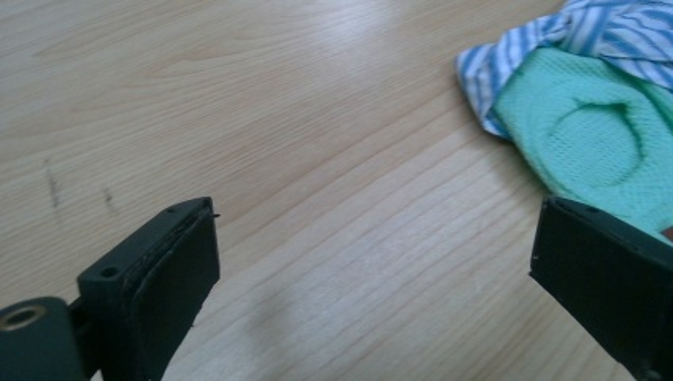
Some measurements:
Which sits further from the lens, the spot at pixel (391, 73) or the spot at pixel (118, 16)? The spot at pixel (118, 16) is deeper.
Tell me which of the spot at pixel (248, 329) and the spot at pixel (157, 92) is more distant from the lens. That's the spot at pixel (157, 92).
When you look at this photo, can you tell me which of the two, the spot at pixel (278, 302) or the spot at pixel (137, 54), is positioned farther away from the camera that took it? The spot at pixel (137, 54).
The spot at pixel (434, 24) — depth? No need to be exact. It's 20 cm away.
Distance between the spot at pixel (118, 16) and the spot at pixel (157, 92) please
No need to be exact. It's about 8 cm.
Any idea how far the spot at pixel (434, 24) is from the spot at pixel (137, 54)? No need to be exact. Best guess: 17 cm.
